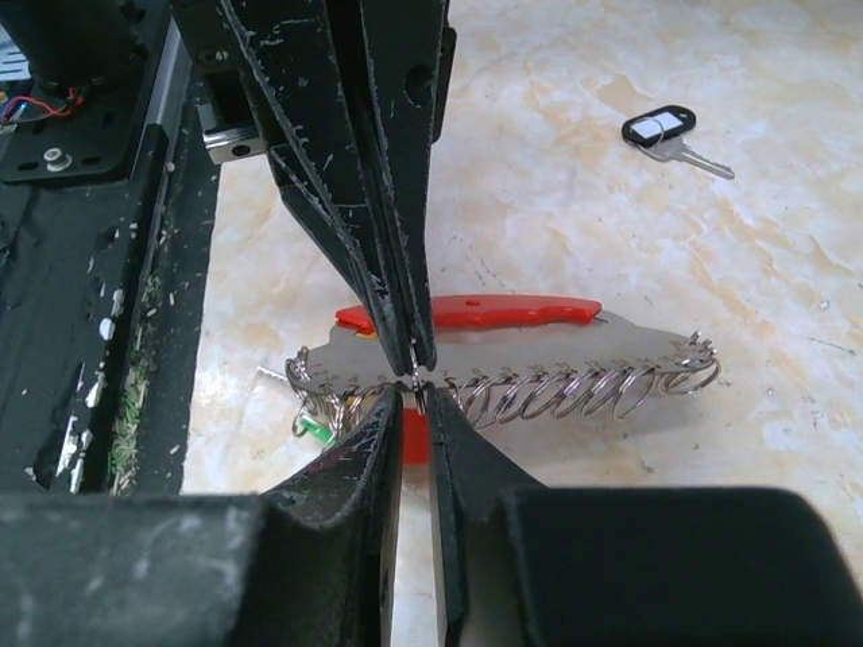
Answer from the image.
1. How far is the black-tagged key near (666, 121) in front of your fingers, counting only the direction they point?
20.4 cm
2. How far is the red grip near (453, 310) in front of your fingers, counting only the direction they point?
7.5 cm
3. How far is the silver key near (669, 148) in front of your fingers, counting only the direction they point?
18.6 cm
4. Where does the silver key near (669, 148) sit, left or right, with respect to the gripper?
right
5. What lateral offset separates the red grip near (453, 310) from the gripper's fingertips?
1.4 cm right
